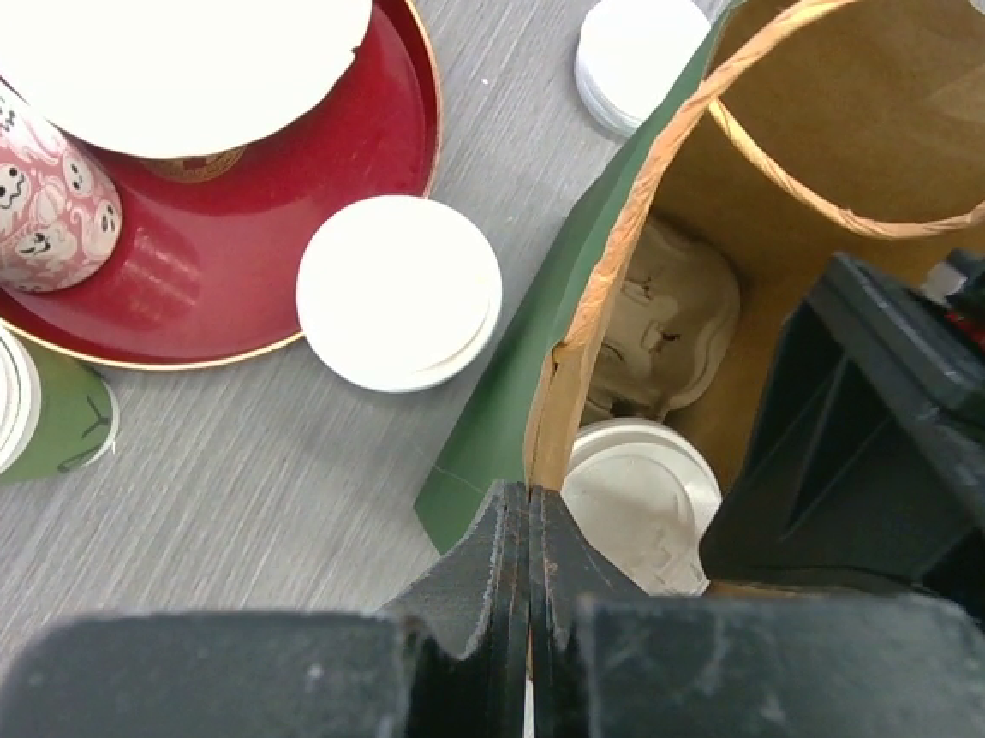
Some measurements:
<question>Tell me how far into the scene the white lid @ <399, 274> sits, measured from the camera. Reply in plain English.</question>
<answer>Its depth is about 11.5 in.</answer>
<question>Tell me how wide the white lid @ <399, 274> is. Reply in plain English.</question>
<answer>Roughly 3.5 in.</answer>
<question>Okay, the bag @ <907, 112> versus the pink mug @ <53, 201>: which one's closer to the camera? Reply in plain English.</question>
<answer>The bag is closer.</answer>
